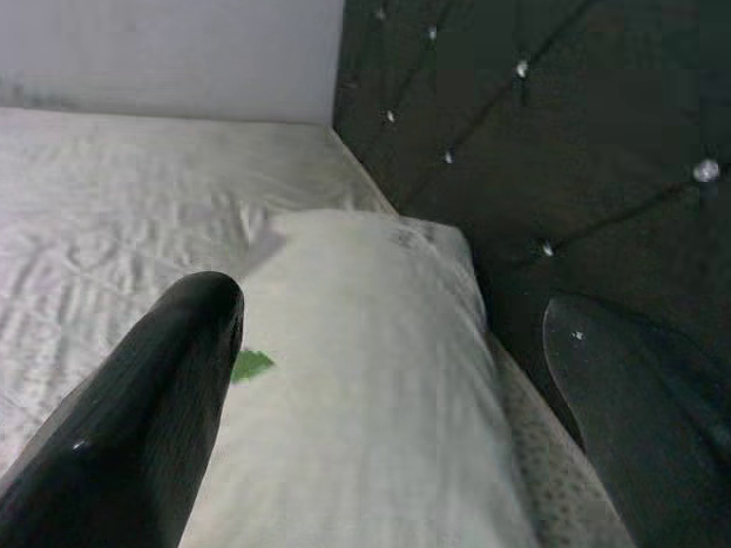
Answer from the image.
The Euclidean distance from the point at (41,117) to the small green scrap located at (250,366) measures 43.3 inches.
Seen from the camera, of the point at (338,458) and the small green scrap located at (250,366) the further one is the small green scrap located at (250,366).
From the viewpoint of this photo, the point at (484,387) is 17.2 inches away.
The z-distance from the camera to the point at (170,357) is 2.7 inches.
